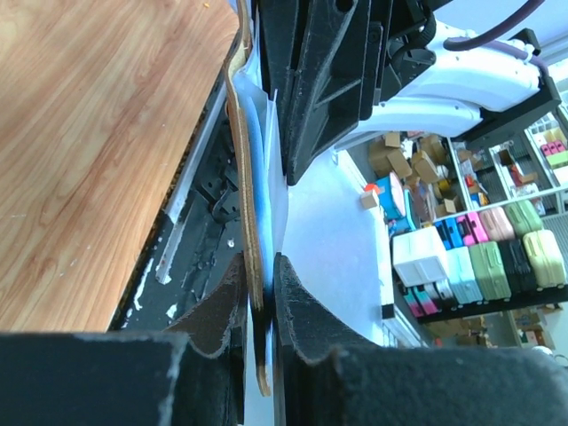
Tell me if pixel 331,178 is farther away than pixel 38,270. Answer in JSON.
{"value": true}
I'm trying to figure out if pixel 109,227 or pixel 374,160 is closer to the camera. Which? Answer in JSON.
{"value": "pixel 109,227"}
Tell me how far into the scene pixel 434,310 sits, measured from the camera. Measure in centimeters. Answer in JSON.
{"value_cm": 396}
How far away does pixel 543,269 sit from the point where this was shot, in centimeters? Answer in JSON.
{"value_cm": 360}
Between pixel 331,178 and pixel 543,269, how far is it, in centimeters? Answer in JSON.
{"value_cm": 371}
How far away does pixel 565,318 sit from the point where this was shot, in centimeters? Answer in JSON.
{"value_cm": 391}
